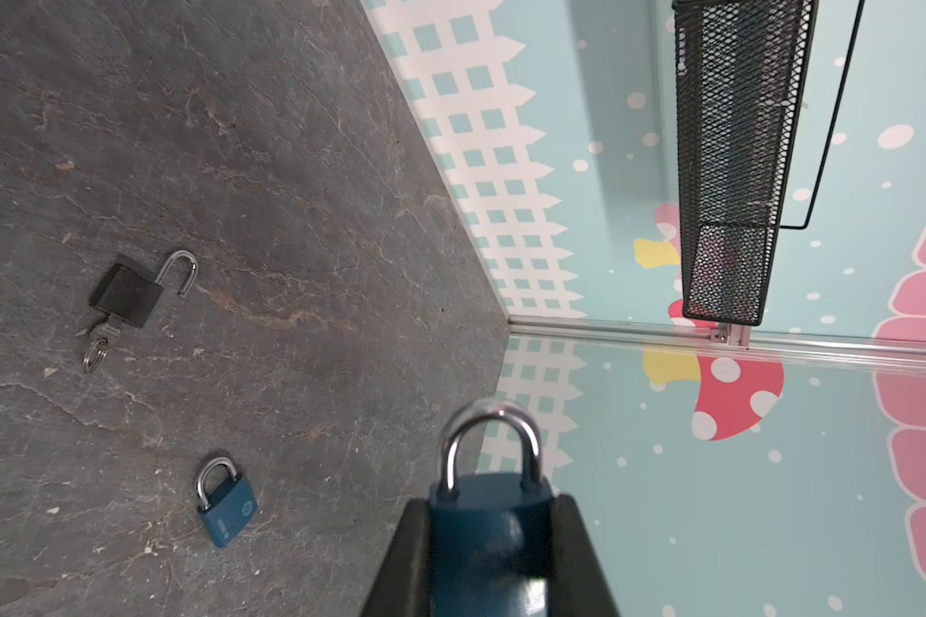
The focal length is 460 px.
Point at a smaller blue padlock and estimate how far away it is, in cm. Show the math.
Pixel: (227, 508)
Endpoints: (207, 464), (240, 530)
Span in the image = √((240 - 207)² + (530 - 464)²) = 74 px
True span ≈ 5.7 cm
Depth = focal length × true span / span in the image = 460 × 5.7 / 74 = 35.4 cm
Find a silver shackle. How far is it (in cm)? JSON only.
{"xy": [485, 410], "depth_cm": 9.0}
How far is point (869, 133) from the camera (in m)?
0.53
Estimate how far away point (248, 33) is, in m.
0.38
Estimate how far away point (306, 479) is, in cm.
45.0
